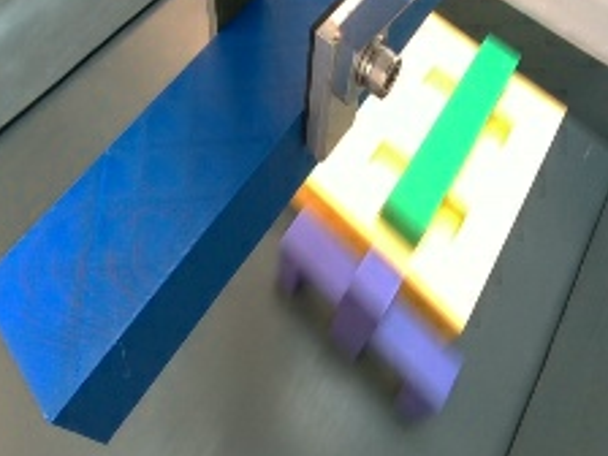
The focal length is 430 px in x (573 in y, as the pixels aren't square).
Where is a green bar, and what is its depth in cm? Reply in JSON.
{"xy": [413, 202], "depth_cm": 36.3}
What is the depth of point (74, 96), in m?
0.51
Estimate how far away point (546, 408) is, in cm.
35.7
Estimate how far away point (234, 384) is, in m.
0.38
